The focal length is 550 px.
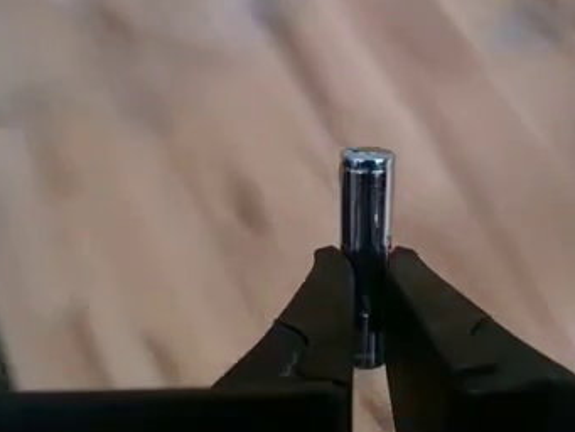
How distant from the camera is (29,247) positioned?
1.356 ft

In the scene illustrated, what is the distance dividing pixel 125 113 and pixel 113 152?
2.8cm

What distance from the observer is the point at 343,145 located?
0.293 meters

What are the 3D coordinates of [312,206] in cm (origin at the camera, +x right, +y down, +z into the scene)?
(1.4, -0.5, 30.2)

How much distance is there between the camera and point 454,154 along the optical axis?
265 millimetres

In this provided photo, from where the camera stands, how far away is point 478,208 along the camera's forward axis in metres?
0.260

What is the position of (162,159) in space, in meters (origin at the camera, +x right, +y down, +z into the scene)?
(-0.079, -0.036, 0.351)

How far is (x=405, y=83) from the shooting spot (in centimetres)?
27.5

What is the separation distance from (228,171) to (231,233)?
0.037 metres

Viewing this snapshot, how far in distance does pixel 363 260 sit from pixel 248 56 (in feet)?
0.805

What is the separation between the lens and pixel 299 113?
30.4cm

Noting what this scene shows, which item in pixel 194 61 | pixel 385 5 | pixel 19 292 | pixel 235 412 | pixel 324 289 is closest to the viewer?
pixel 235 412

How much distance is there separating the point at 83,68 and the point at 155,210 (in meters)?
0.120

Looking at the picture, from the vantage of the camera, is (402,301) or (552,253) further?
(552,253)

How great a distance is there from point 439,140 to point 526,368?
8.63 inches

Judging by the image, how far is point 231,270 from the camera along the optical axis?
32.8 cm

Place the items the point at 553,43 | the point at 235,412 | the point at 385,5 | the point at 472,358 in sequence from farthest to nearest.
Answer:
the point at 385,5 → the point at 553,43 → the point at 472,358 → the point at 235,412

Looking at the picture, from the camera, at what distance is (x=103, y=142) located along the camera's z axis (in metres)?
0.376

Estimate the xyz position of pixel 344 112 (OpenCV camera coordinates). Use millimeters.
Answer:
(31, -56, 291)

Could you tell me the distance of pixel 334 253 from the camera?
10.3cm

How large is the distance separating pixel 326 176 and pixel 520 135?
0.101 meters

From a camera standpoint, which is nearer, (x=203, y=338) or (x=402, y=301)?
(x=402, y=301)

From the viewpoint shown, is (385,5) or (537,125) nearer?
(537,125)
